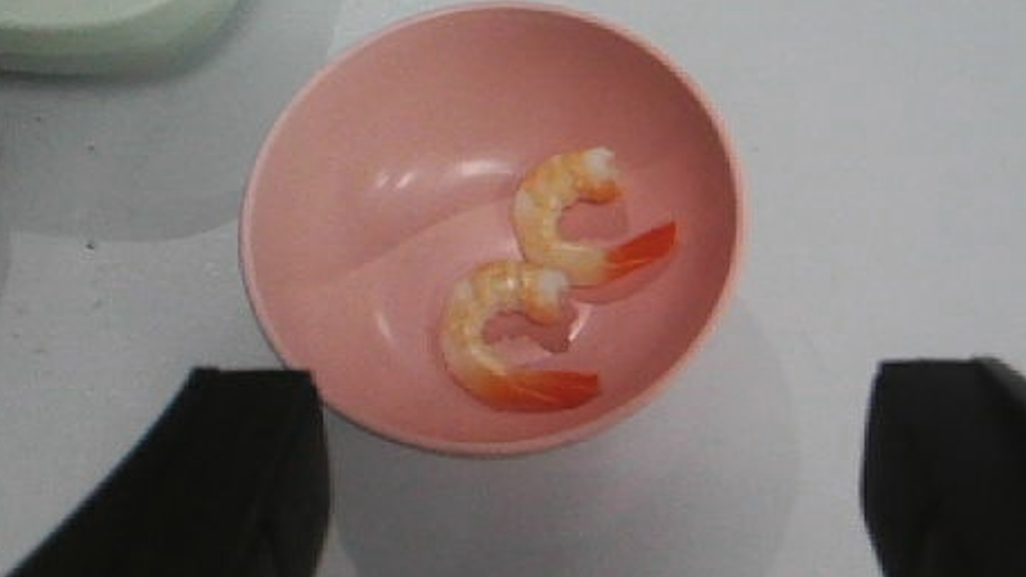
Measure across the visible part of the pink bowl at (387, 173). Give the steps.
True size ≈ 13.3 cm
Edges: (241, 227), (741, 227)
Apparent size = 741 - 241 = 500 px
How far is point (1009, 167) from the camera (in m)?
0.369
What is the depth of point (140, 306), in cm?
34.7
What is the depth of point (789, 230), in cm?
35.8
